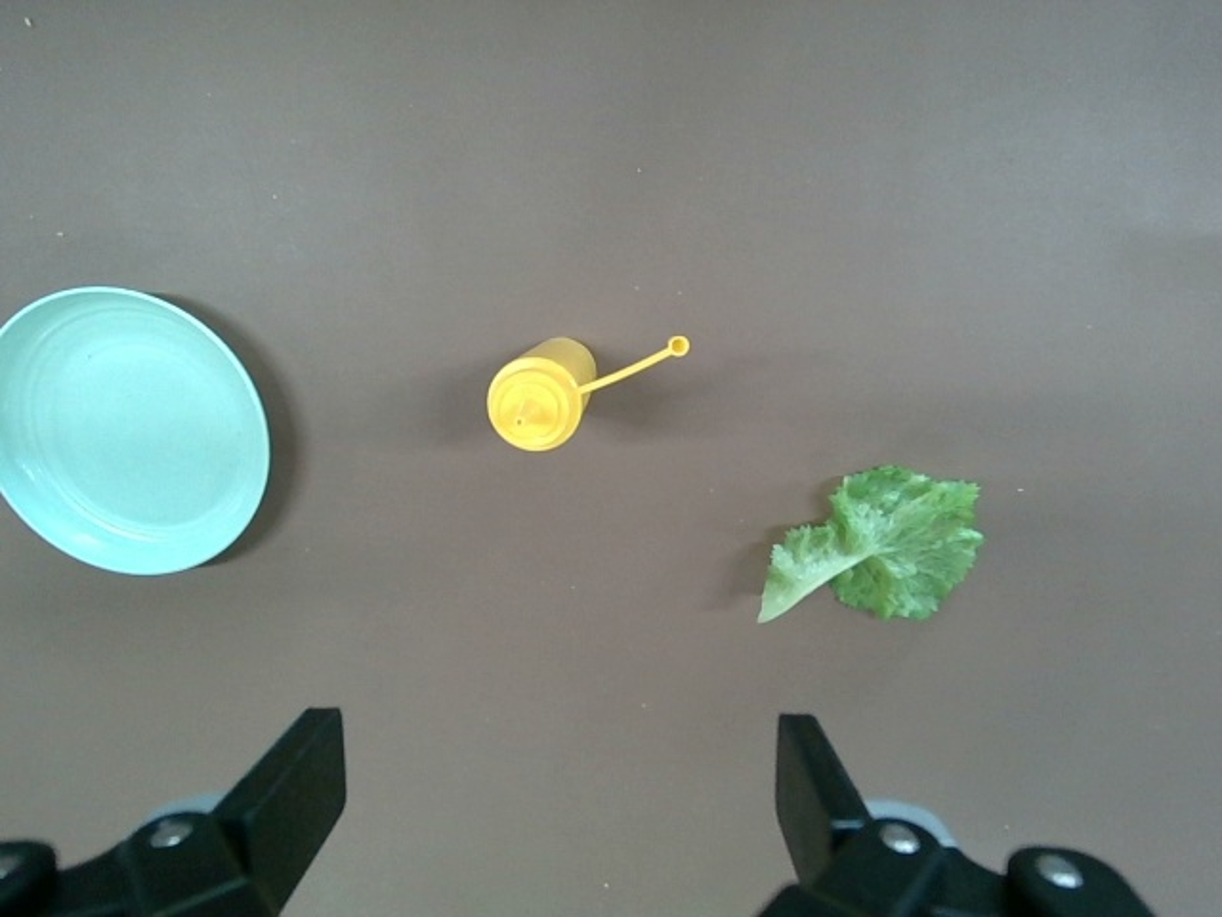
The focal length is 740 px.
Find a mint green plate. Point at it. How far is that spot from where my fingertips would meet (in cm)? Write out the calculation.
Where the fingertips would meet: at (566, 730), depth ≈ 16.4 cm
Mint green plate: at (134, 425), depth ≈ 51.0 cm
Forward = object depth − fingertip depth = 51.0 − 16.4 = 34.6 cm
Right of the fingertips ≈ -32.4 cm
Down from the fingertips ≈ -8.5 cm
Straight-line distance = √(forward² + right² + down²) = √(34.6² + (-32.4)² + (-8.5)²) = 48.2 cm
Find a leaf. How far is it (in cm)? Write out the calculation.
Position in the image: (898, 543)
Edge pixels: (776, 545), (982, 540)
Apparent size = √((982 − 776)² + (545 − 540)²) = 206 px
Real size ≈ 14.5 cm
Distance from the camera = focal length × real size ÷ apparent size = 740 × 14.5 ÷ 206 = 52.1 cm
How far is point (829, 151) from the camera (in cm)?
46.6
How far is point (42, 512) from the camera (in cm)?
51.3
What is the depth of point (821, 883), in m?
0.094
